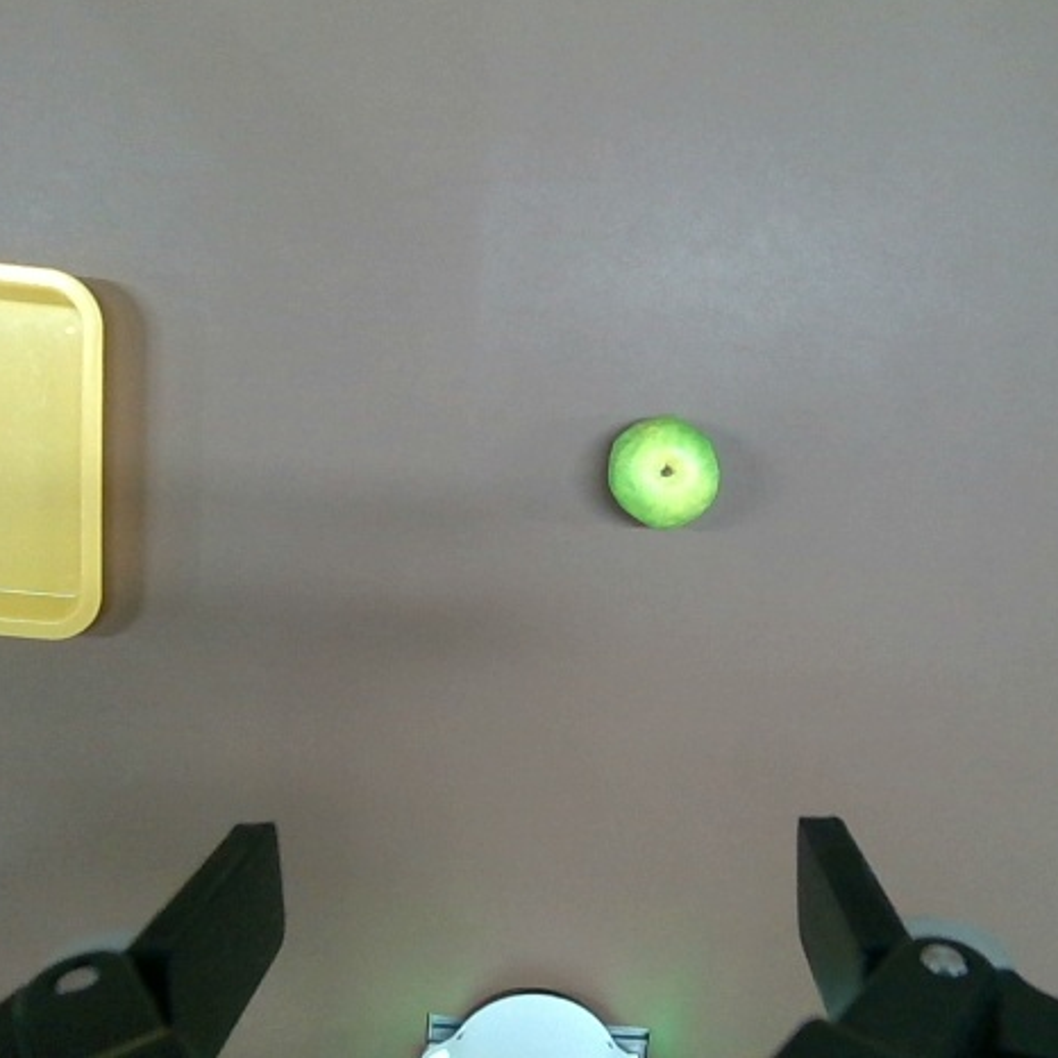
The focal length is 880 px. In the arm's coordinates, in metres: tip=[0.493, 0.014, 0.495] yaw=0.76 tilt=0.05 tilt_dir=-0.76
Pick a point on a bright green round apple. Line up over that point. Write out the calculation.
Bright green round apple: at (661, 462)
Spot straight below the gripper: (574, 487)
Error right in the image ≈ 0.059 m
Error up in the image ≈ 0.025 m
Image right, in the arm's axes = (cos(yaw), sin(yaw)) = (cos(0.76), sin(0.76)) = (0.725, 0.689)
Image up, in the arm's axes = (-sin(yaw), cos(yaw)) = (-0.689, 0.725)
Move = error right * image right + error up * image up = 0.059 * (0.725, 0.689) + 0.025 * (-0.689, 0.725) = (0.026, 0.059) m
Target = tip + move = (0.493, 0.014) + (0.026, 0.059) = (0.519, 0.073) m
Distance to move = sqrt(0.026^2 + 0.059^2) = 0.064 m
Lined up to begin with (within 0.02 m)? 0.064 >= 0.02, so no
